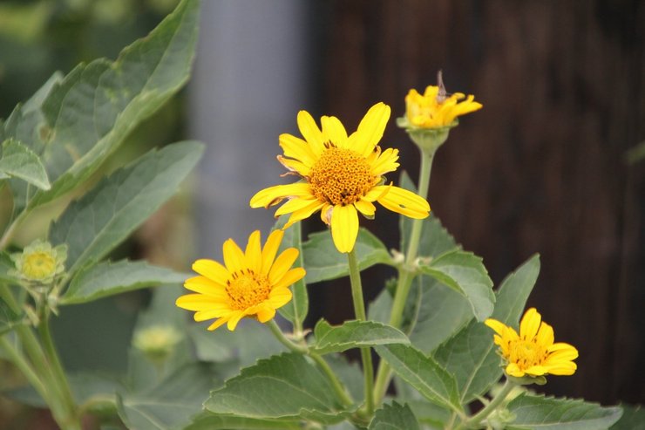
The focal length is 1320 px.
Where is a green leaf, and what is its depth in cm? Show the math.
Position in the image: (122, 202)
Edges: (68, 246), (199, 143)
Apparent span = sqrt((199 - 68)^2 + (246 - 143)^2) = 167 px
Real span ≈ 6.6 cm
Distance from the camera = focal length * real span / apparent span = 1320 * 6.6 / 167 = 52.2 cm
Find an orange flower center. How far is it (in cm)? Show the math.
Position in the image: (341, 176)
Edges: (308, 178), (373, 175)
Apparent span = sqrt((373 - 308)^2 + (178 - 175)^2) = 65 px
Real span ≈ 2.2 cm
Distance from the camera = focal length * real span / apparent span = 1320 * 2.2 / 65 = 44.7 cm
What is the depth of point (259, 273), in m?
0.447
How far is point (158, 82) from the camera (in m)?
0.511
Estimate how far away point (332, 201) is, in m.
0.445
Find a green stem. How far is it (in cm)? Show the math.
Position in the image: (405, 273)
Edges: (379, 400), (431, 151)
Apparent span = sqrt((431 - 379)^2 + (400 - 151)^2) = 254 px
Real span ≈ 9.3 cm
Distance from the camera = focal length * real span / apparent span = 1320 * 9.3 / 254 = 48.3 cm
